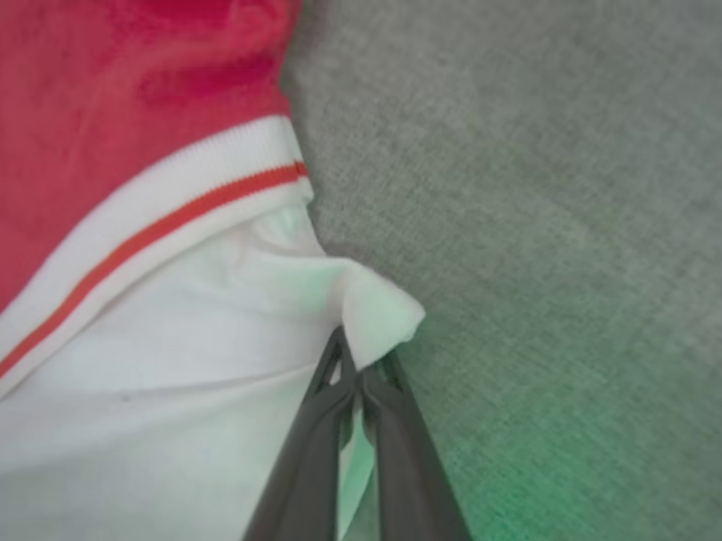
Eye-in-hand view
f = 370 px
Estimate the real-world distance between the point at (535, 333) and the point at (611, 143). 51 mm.
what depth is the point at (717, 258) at 91 mm.
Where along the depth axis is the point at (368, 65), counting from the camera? 98 mm.
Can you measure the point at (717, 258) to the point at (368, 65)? 101 mm.
